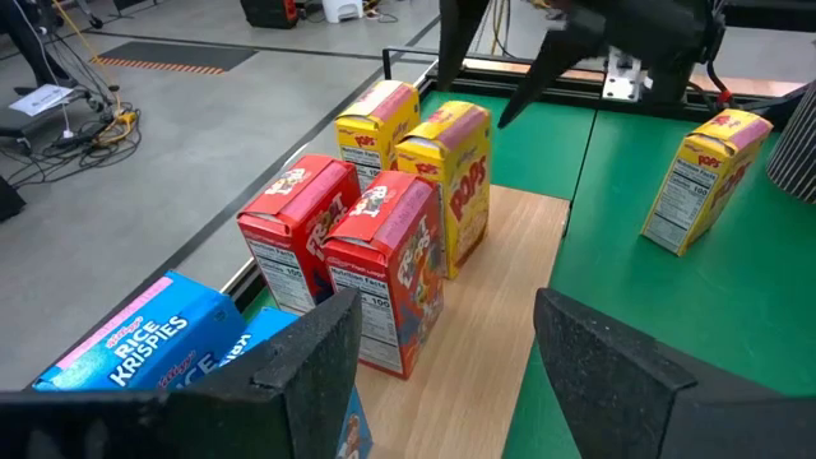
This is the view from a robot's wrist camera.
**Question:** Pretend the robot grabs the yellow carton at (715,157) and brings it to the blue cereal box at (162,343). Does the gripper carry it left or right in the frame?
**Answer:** left

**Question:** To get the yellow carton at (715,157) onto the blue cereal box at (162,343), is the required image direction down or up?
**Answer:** down

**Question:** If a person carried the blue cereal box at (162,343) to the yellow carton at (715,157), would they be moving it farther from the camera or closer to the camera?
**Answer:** farther

